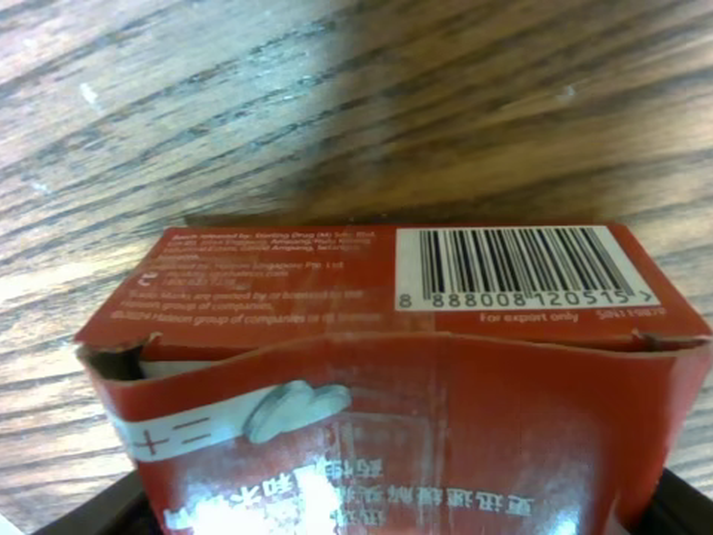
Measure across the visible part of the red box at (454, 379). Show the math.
Actual span ≈ 6.7 cm
Opposite edges: (94, 382), (703, 378)
Span in pixels = √((703 − 94)² + (382 − 378)²) = 609 px
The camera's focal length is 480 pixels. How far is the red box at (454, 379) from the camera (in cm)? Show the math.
Depth = focal length × actual span ÷ span in pixels = 480 × 6.7 ÷ 609 = 5.3 cm
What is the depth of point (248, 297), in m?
0.061
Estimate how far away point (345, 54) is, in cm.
6.6
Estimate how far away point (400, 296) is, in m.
0.060
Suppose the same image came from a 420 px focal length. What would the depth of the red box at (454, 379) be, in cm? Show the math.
Depth = focal length × actual span ÷ span in pixels = 420 × 6.7 ÷ 609 = 4.6 cm
